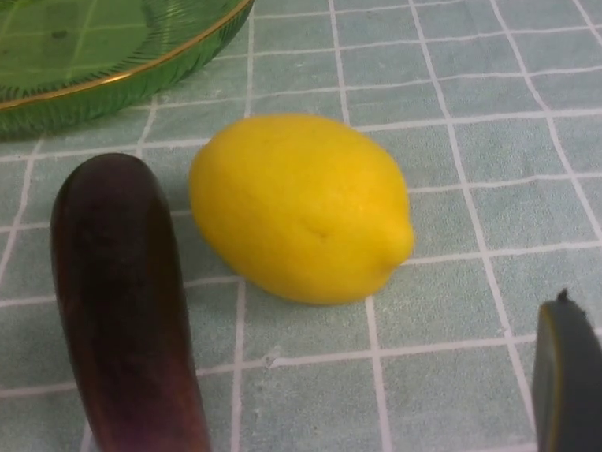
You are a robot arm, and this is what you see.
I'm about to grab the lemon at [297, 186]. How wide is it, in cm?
Approx. 7.8 centimeters.
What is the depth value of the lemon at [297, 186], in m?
Approx. 0.236 meters.
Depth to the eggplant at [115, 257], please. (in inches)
Approx. 8.8 inches.
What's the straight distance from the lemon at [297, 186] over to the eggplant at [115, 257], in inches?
Approx. 2.4 inches.
